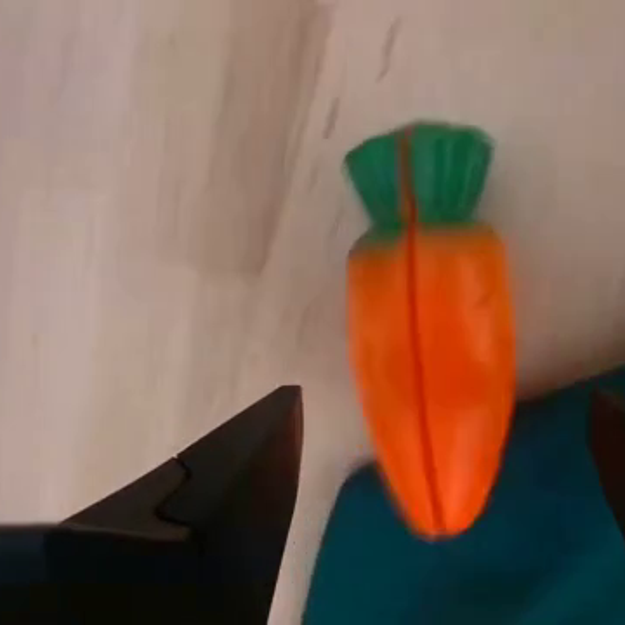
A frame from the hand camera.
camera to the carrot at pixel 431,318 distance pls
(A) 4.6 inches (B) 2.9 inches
(A) 4.6 inches

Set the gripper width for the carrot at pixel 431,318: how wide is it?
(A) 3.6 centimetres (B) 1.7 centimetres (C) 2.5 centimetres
(A) 3.6 centimetres

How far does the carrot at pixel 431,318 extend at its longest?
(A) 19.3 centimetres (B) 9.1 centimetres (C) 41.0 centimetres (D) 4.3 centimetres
(B) 9.1 centimetres

